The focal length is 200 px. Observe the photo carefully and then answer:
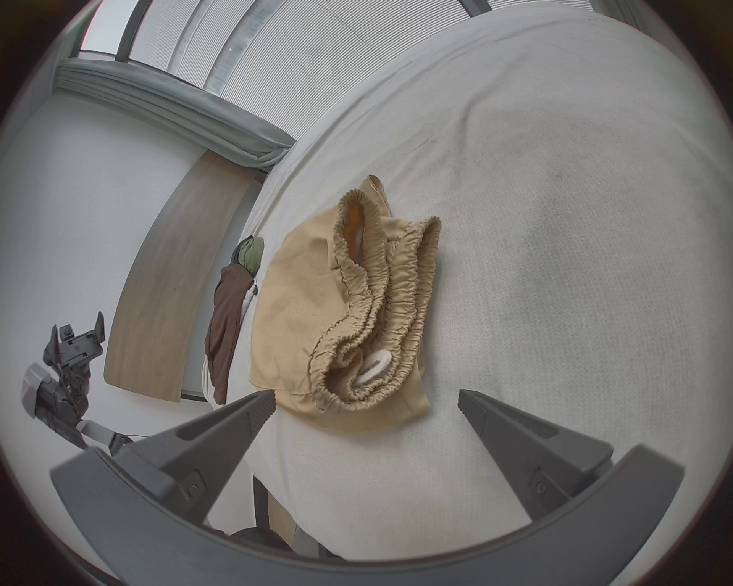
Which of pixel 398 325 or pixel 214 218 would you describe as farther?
pixel 214 218

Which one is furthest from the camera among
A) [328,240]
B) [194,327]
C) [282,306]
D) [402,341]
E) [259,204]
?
[259,204]

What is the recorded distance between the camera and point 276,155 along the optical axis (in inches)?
41.27

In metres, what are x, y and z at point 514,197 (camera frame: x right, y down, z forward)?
(0.104, -0.067, 0.110)

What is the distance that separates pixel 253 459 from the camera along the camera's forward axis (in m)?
0.24

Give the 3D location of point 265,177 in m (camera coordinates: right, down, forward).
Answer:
(-0.674, -0.781, 1.134)

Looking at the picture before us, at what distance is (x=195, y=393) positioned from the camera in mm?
696

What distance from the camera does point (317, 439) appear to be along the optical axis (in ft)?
0.55

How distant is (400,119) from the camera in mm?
252

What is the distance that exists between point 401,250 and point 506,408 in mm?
105

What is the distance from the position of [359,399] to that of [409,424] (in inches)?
1.76

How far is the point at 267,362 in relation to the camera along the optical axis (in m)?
0.19

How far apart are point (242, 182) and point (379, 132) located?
1.21m

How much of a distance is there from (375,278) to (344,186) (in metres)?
0.22

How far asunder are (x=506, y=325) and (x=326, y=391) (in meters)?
0.11

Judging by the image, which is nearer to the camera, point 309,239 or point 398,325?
point 398,325

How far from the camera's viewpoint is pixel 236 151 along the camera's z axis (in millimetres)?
924

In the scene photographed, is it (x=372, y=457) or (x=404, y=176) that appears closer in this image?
(x=372, y=457)

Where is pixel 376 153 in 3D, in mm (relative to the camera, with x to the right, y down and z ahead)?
(16, -207, 256)

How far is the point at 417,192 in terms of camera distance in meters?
0.18

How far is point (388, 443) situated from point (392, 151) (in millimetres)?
318

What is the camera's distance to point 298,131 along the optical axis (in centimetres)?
102.1

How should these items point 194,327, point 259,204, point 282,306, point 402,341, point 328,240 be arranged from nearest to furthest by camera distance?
point 402,341
point 328,240
point 282,306
point 194,327
point 259,204
